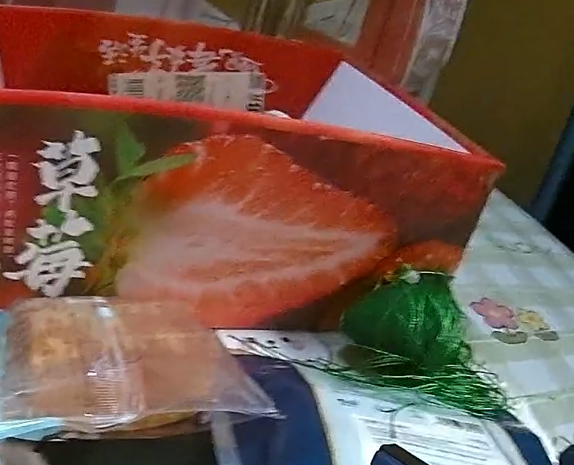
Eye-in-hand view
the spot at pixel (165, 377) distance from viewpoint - 8 inches
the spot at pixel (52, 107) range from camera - 9 inches
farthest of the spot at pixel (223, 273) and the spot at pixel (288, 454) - the spot at pixel (223, 273)
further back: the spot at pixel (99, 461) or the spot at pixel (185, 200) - the spot at pixel (185, 200)
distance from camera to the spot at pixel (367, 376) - 13 inches
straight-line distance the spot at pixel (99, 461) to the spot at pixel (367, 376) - 7 inches
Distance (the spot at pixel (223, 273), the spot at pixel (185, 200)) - 2 inches
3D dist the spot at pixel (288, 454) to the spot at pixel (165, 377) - 2 inches
